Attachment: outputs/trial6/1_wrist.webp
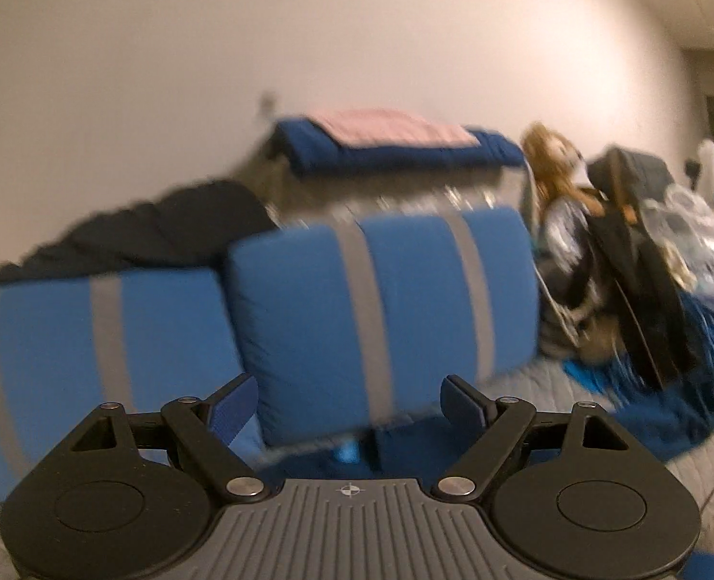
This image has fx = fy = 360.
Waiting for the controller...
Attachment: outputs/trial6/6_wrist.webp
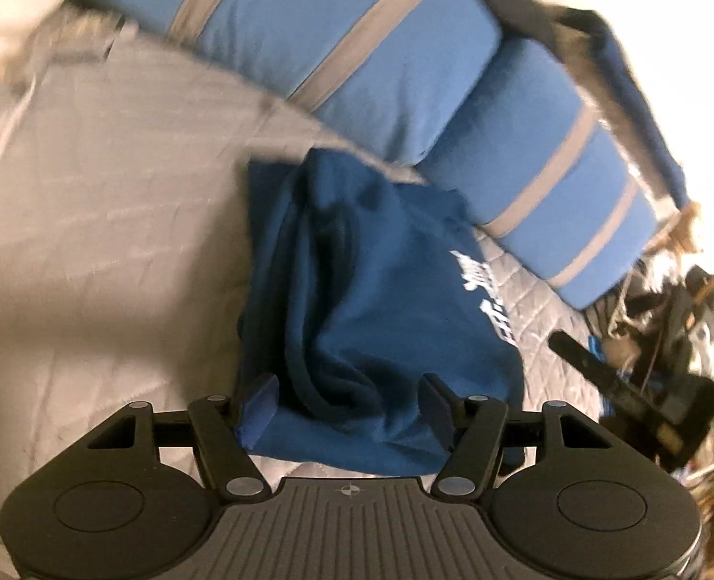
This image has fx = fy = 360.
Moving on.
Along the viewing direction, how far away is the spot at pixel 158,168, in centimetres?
24.8cm.
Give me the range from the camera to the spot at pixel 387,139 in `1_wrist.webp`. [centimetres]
56.2cm.
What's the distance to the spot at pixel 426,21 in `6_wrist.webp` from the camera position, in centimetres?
36.1cm.
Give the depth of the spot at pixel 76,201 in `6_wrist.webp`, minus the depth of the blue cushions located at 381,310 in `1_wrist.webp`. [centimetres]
-34.0cm.
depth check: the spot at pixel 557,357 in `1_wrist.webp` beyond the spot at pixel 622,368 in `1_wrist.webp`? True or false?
True.
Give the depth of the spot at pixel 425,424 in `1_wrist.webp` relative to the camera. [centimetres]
50.1cm.
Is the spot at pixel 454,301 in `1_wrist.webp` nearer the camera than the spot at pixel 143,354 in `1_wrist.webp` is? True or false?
False.
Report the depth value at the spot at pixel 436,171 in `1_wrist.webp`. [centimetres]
68.2cm.
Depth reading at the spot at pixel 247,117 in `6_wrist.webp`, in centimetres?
36.3cm.
